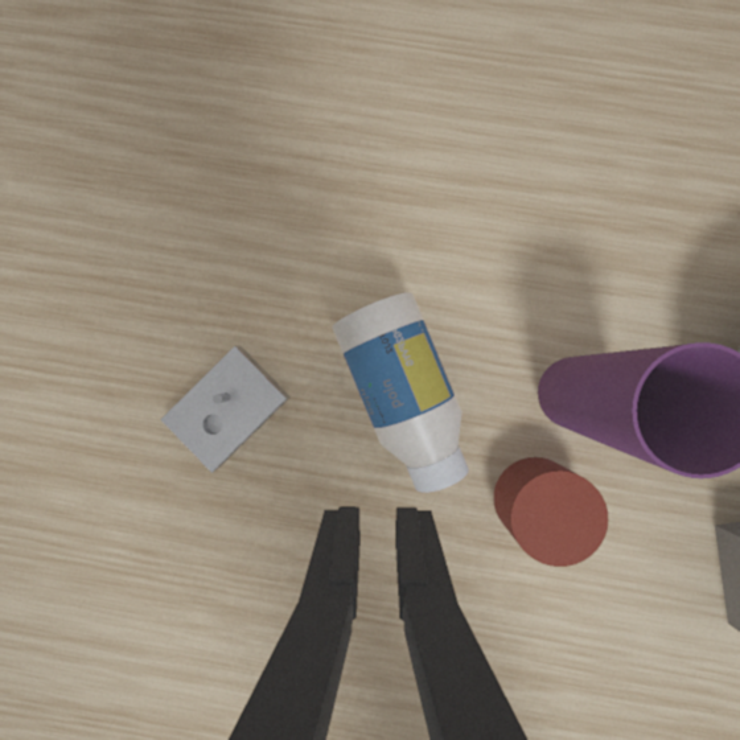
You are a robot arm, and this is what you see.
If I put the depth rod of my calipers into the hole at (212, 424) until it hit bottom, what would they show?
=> 0.006 m.
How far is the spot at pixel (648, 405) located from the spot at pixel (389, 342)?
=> 0.135 m.
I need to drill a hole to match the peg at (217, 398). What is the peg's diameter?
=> 0.005 m.
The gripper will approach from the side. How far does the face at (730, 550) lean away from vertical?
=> 0°.
